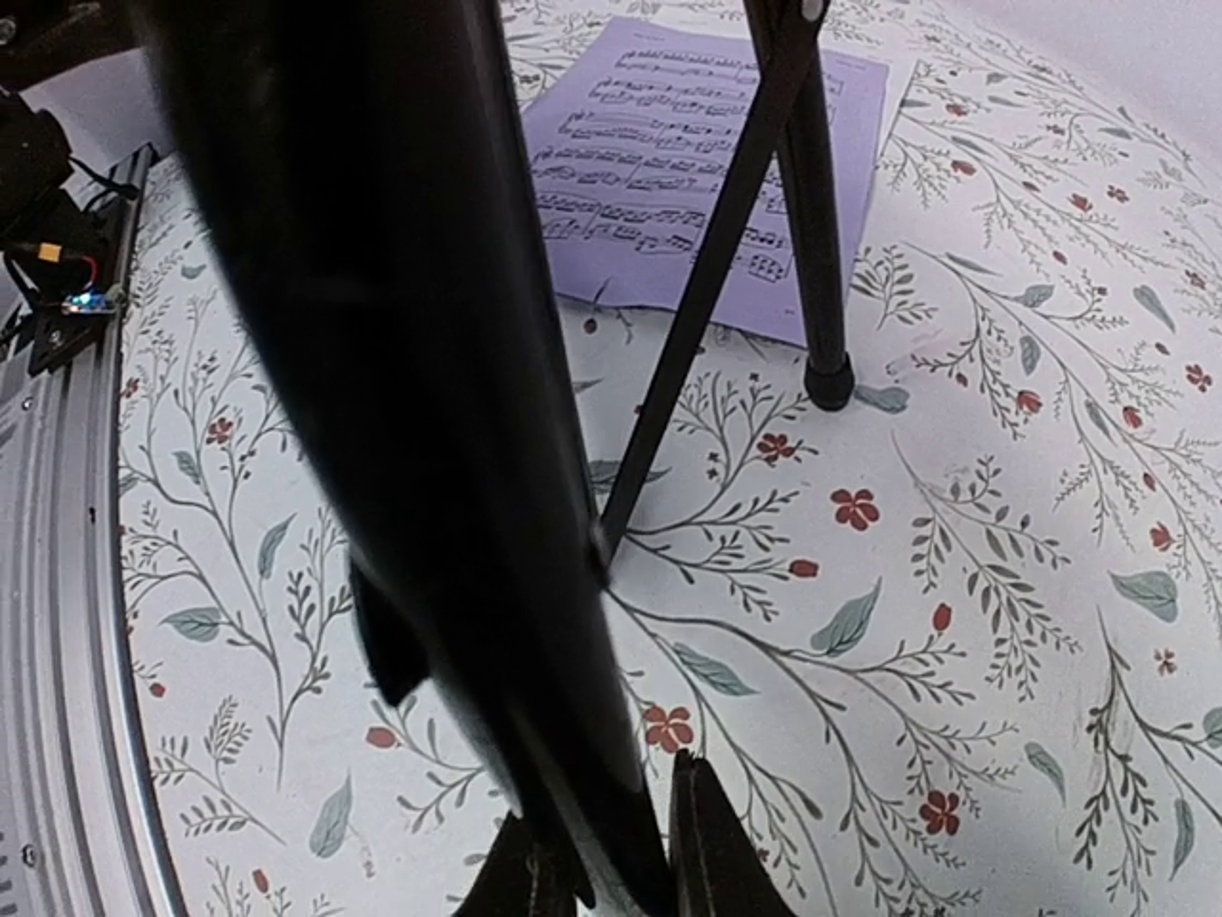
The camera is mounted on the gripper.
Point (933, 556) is 0.00 metres above the work surface.
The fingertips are 0.09 metres off the work surface.
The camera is 0.20 metres above the work surface.
